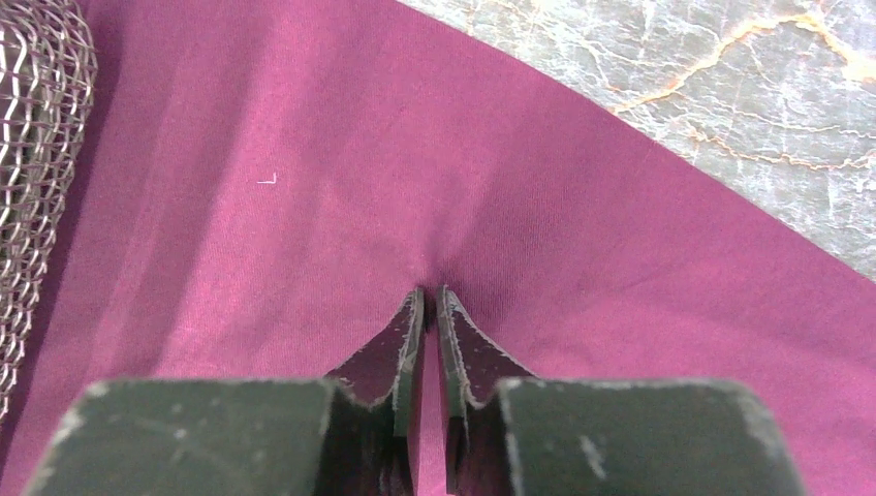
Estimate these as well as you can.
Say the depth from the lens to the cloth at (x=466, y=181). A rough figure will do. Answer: 0.15 metres
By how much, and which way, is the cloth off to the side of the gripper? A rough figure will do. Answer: right by 0.01 metres
